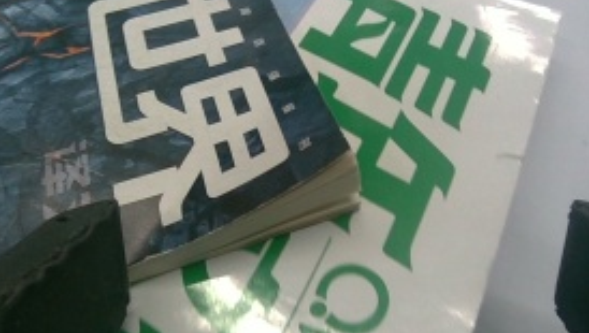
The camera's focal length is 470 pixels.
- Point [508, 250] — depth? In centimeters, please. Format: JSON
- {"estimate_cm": 11.9}
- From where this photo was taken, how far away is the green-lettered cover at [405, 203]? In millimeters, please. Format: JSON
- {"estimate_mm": 108}
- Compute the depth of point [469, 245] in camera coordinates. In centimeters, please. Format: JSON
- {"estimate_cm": 10.1}
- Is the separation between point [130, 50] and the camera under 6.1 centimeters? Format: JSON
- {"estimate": false}
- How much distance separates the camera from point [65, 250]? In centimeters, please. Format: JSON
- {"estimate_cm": 6.7}
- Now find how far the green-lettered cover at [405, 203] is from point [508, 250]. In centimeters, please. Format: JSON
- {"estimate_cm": 3.4}
